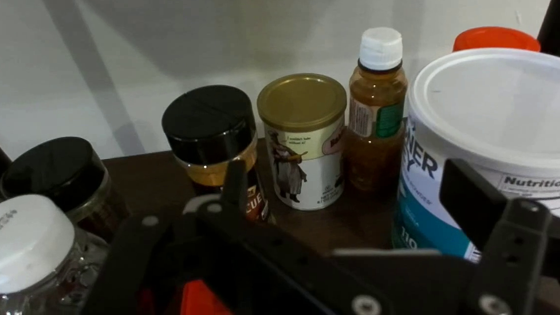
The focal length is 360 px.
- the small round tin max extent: 12 centimeters
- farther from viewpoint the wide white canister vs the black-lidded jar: the black-lidded jar
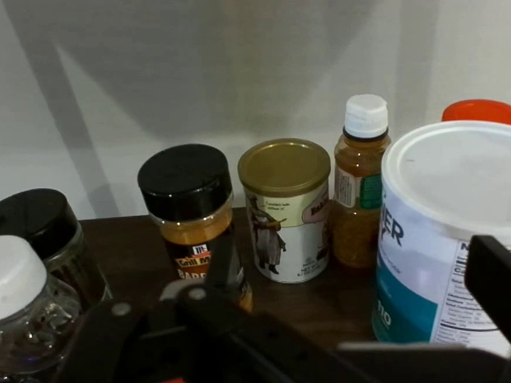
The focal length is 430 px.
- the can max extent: 12 centimeters
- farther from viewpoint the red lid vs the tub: the red lid
